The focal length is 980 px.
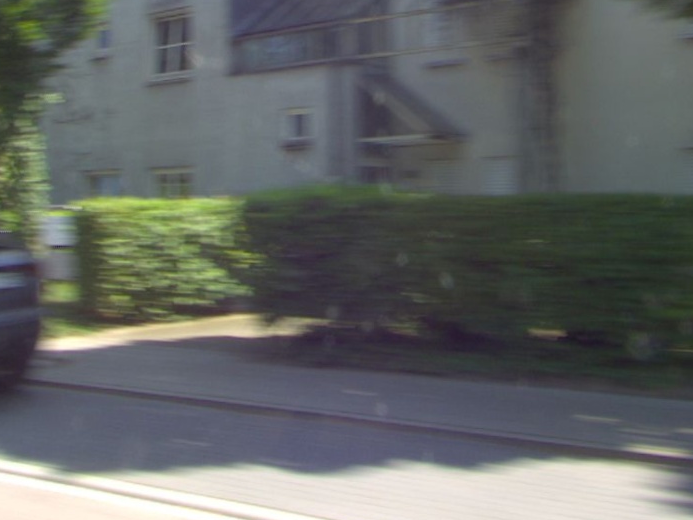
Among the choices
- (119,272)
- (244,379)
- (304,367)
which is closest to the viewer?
(244,379)

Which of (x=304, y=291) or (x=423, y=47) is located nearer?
(x=304, y=291)

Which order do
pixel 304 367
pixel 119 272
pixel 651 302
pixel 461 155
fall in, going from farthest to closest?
pixel 461 155 → pixel 119 272 → pixel 304 367 → pixel 651 302

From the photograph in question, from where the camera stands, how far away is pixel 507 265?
8730 millimetres

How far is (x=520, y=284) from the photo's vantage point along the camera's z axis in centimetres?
835

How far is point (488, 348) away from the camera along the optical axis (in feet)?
31.0

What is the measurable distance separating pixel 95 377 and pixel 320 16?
29.4 feet

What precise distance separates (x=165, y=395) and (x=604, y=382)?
358 centimetres

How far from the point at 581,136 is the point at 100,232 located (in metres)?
7.42

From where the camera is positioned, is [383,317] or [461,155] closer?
[383,317]

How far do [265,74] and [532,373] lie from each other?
372 inches

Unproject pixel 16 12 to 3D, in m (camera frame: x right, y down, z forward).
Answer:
(-4.16, -3.00, 12.08)

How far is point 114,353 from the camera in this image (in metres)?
10.0

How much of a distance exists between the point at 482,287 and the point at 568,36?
759 centimetres

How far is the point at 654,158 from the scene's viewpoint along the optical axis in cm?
1427

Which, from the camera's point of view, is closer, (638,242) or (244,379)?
(638,242)

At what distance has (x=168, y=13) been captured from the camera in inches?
707

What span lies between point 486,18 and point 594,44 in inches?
68.7

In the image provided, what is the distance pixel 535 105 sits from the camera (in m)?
15.1

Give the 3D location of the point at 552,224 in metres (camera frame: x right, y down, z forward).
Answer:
(1.68, -0.28, 8.11)

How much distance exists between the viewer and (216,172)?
683 inches

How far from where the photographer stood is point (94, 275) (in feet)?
38.2

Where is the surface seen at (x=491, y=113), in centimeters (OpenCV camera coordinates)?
(232, -226, 1576)
